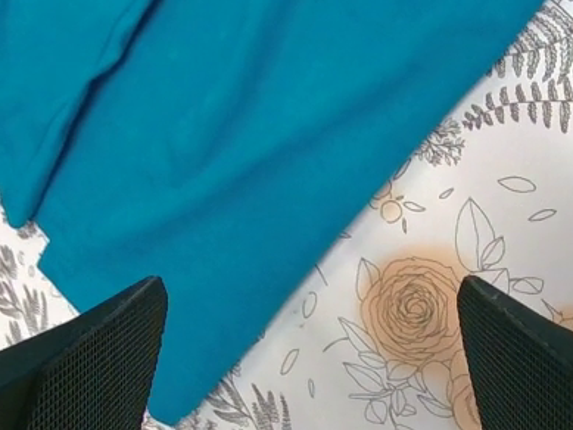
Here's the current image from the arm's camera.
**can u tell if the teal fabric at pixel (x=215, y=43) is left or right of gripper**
The answer is left.

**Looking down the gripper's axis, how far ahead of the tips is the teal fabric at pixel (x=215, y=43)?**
Approximately 13.7 centimetres.

